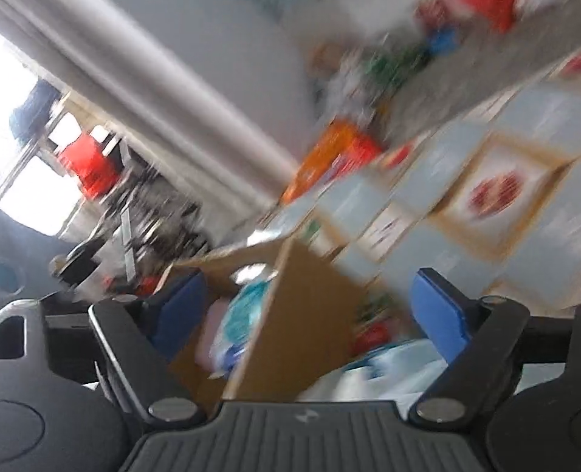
The estimated distance from the box near (307, 321) to the orange bag near (336, 158) is 1.4 m.
The estimated distance from point (574, 353) to point (110, 224) is 2.9 m.
The estimated distance from point (143, 97) to point (374, 17) is 1.1 m.
